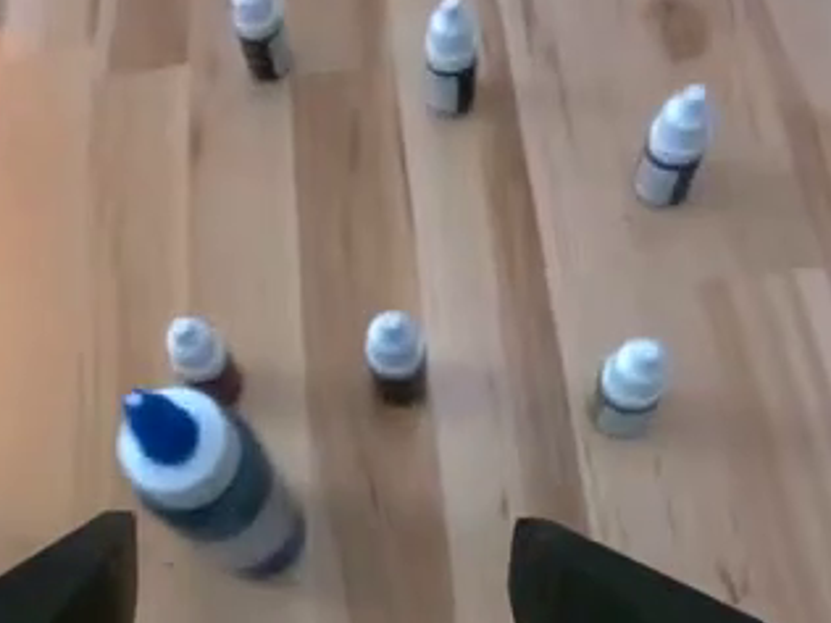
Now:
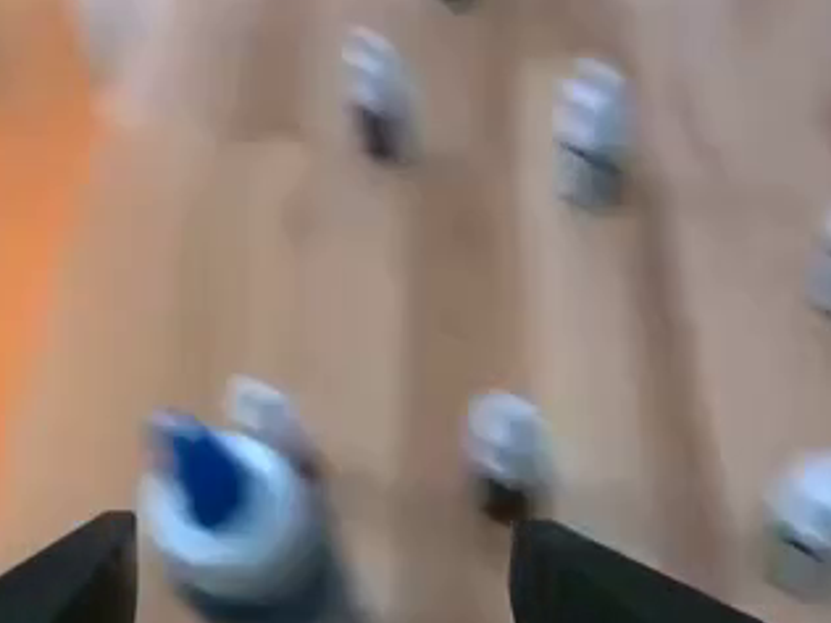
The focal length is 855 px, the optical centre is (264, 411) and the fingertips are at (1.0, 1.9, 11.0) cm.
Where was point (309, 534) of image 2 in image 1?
[246, 452]
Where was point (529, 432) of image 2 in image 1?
[414, 335]
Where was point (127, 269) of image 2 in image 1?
[45, 207]
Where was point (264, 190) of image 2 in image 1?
[158, 118]
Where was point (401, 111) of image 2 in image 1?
[273, 28]
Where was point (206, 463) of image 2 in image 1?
[156, 420]
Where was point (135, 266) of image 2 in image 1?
[52, 204]
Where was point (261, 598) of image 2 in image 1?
[212, 502]
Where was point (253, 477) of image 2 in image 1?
[193, 421]
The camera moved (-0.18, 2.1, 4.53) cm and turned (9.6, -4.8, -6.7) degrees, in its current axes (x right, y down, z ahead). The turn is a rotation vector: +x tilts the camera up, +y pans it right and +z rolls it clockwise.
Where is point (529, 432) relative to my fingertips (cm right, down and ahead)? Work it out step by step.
Same point in image 1: (414, 335)
Lens distortion: small
With the camera's turn undone = (414, 335) rotated by (-9.6, 4.8, 6.7) degrees = (489, 501)
Parallax in y = 501 - 432 = 69 px
Pixels from centre = 501 - 411 = 90 px
Depth = (focal length * move down - pixels from centre * move ahead) / parallax = (855 * 2.1 - 90 * 4.53) / 69 = (1795.5 - 407.7) / 69 = 1387.8 / 69 = 20.1 cm
Right of the camera = (x - centre x) * depth / focal length = (529 - 264) * 20.1 / 855 = 6.2 cm
Down from the camera = (y - centre y) * depth / focal length = (432 - 411) * 20.1 / 855 = 0.5 cm
Offset = (right, down, depth) - fingertips = (6.2, 0.5, 20.1) - (1.0, 1.9, 11.0) = (5.2, -1.4, 9.1) cm
Between the fingers? no
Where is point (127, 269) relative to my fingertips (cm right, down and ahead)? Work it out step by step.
Same point in image 1: (45, 207)
Lens distortion: small
With the camera's turn undone = (45, 207) rotated by (-9.6, 4.8, 6.7) degrees = (141, 337)
Parallax in y = 337 - 269 = 68 px
Pixels from centre = 337 - 411 = -74 px
Depth = (focal length * move down - pixels from centre * move ahead) / parallax = (855 * 2.1 - (-74) * 4.53) / 68 = (1795.5 - (-335.22)) / 68 = 2130.72 / 68 = 31.3 cm
Right of the camera = (x - centre x) * depth / focal length = (127 - 264) * 31.3 / 855 = -5.0 cm
Down from the camera = (y - centre y) * depth / focal length = (269 - 411) * 31.3 / 855 = -5.2 cm
Offset = (right, down, depth) - fingertips = (-5.0, -5.2, 31.3) - (1.0, 1.9, 11.0) = (-6.0, -7.1, 20.3) cm
Between the fingers? no
